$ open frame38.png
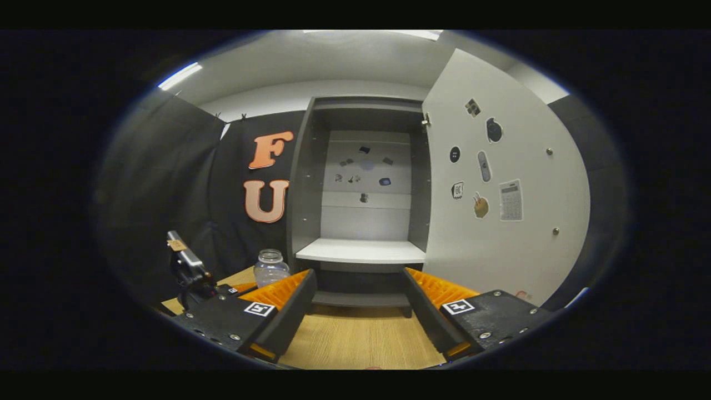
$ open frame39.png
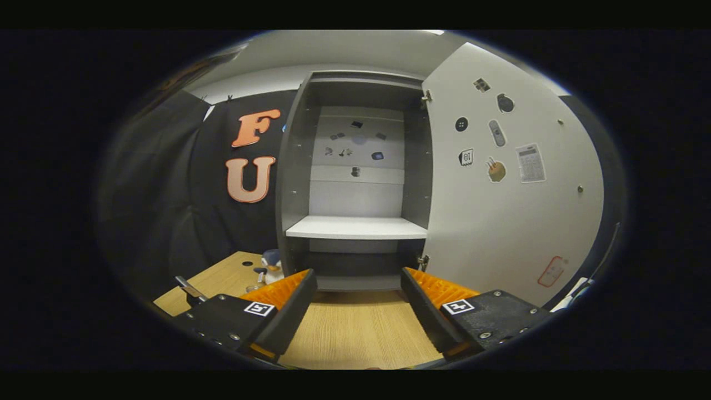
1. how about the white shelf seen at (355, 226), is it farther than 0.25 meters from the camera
Yep.
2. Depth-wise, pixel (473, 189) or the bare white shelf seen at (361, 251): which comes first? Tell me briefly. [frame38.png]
Looks like pixel (473, 189).
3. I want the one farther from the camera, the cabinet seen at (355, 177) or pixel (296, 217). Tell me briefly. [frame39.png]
Probably the cabinet seen at (355, 177).
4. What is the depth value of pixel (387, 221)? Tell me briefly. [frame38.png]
Roughly 0.810 meters.
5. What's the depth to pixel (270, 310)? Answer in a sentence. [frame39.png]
I'd estimate 0.066 meters.
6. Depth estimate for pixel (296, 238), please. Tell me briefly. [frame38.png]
0.517 meters.
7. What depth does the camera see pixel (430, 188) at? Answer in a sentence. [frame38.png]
The depth is 0.531 meters.
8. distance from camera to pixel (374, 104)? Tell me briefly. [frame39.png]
Looks like 0.706 meters.
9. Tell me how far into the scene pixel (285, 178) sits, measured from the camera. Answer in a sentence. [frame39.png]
The depth is 0.437 meters.
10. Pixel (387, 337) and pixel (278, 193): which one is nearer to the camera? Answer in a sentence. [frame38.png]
Pixel (387, 337) is closest.
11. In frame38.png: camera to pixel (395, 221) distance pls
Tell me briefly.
0.807 meters or so.
